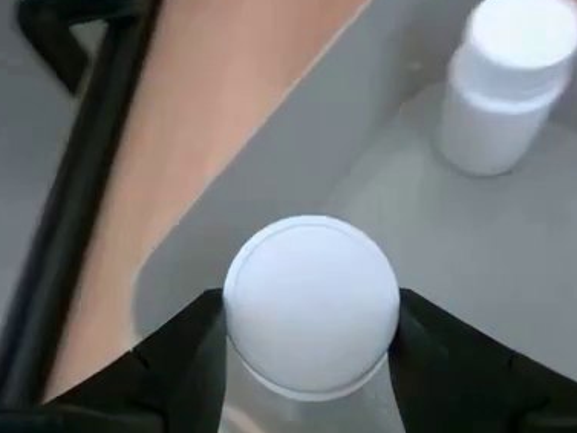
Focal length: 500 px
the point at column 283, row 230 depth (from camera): 3.9 in
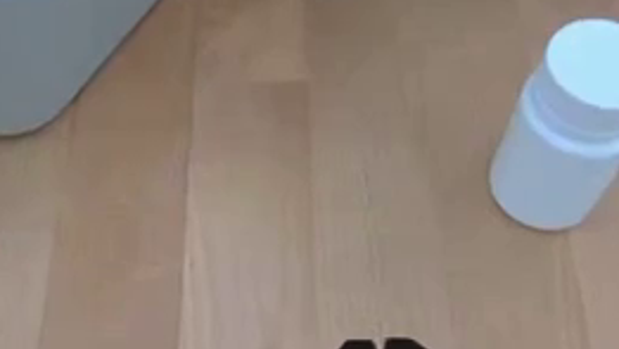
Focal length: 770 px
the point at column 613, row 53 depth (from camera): 9.4 in
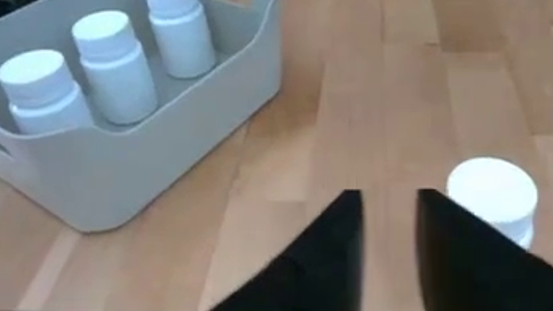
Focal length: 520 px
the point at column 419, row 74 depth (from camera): 15.0 in
